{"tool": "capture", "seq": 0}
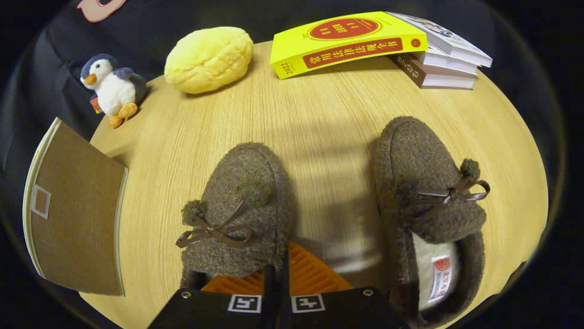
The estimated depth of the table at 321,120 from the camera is 23.5 cm.
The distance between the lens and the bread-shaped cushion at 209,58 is 24.1 cm.
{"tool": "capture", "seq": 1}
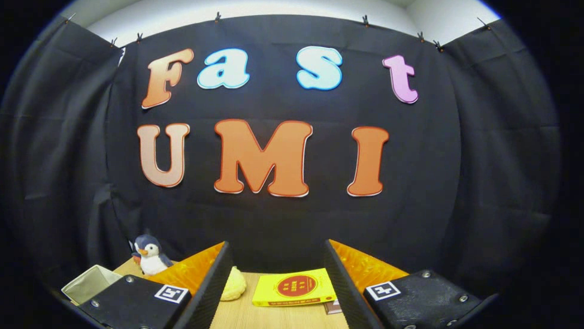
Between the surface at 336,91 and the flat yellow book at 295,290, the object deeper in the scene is the surface at 336,91.
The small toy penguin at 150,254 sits 49.0 cm from the camera.
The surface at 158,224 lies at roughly 79.6 cm from the camera.
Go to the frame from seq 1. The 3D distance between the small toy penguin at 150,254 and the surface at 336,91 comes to 101.3 cm.
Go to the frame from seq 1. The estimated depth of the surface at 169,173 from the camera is 76.3 cm.
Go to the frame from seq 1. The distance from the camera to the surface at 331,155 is 74.4 cm.
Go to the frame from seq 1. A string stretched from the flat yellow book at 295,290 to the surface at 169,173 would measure 74.8 cm.
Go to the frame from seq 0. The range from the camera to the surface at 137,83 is 33.5 cm.
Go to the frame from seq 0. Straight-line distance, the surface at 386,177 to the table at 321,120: 12.6 cm.
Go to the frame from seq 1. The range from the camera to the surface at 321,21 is 74.2 cm.
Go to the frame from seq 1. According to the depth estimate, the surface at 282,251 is 75.9 cm from the camera.
